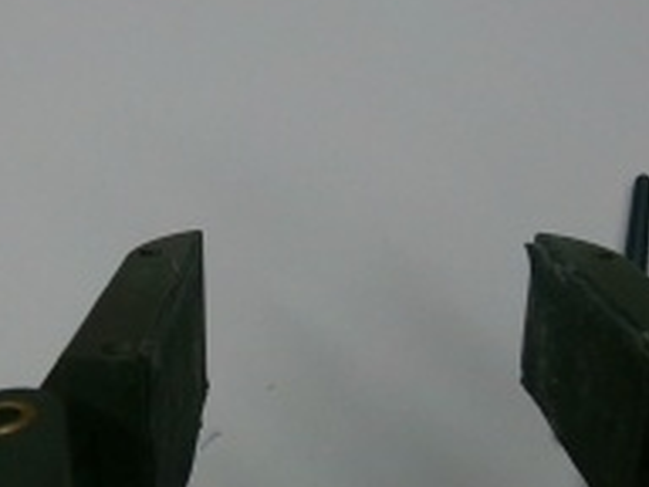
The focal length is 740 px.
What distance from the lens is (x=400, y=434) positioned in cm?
17.1

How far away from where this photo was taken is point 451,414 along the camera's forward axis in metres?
0.173

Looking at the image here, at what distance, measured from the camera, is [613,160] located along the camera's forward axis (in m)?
0.212

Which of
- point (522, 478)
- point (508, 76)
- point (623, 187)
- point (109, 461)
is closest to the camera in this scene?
point (109, 461)

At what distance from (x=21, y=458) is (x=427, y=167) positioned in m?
0.165

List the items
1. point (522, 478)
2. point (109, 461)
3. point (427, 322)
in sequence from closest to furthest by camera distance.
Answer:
point (109, 461)
point (522, 478)
point (427, 322)

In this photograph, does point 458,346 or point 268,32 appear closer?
point 458,346

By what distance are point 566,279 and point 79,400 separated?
2.29 inches

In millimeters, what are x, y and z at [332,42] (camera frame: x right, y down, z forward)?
(3, -66, 242)

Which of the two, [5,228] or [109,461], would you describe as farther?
[5,228]

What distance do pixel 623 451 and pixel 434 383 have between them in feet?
0.329

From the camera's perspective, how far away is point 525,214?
0.665ft

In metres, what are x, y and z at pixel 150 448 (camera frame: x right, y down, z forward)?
(-0.017, 0.020, 0.073)

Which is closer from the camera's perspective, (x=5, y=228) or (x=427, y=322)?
(x=427, y=322)

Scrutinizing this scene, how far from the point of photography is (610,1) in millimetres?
247

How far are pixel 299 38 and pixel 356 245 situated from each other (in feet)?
0.271

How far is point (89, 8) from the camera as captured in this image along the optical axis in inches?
10.06

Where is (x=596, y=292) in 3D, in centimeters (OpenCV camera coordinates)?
(3.1, 0.6, 8.5)

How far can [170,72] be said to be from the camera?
0.777ft

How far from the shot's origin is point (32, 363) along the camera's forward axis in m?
0.184

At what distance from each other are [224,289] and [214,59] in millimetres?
87

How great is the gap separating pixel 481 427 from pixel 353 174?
0.080 meters

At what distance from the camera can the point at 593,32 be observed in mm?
240
